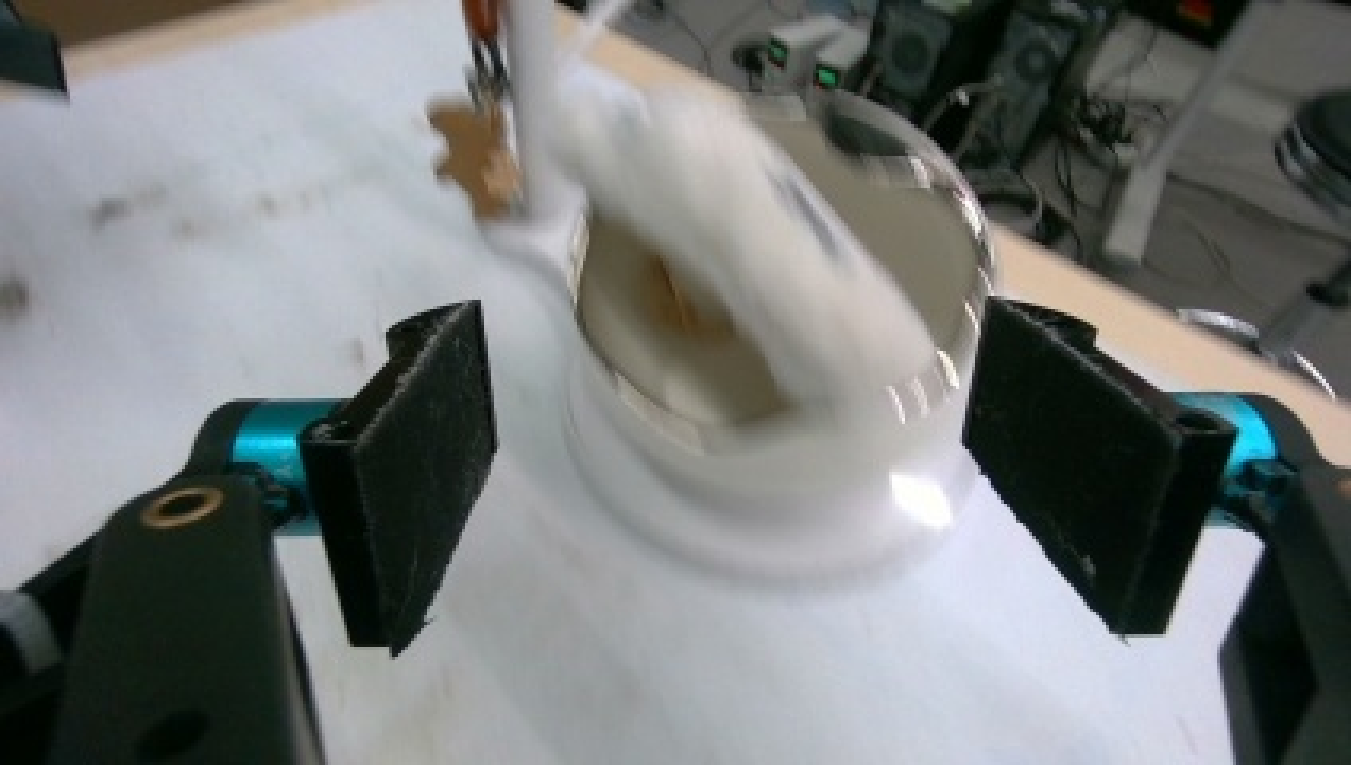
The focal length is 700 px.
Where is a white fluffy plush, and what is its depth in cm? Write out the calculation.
Pixel: (683, 170)
Endpoints: (691, 289), (802, 179)
Size in pixels = √((802 − 691)² + (289 − 179)²) = 156 px
Actual size ≈ 3.5 cm
Depth = focal length × actual size ÷ size in pixels = 700 × 3.5 ÷ 156 = 15.7 cm
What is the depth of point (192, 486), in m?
0.070
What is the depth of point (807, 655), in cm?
22.2
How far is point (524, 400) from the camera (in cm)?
28.1
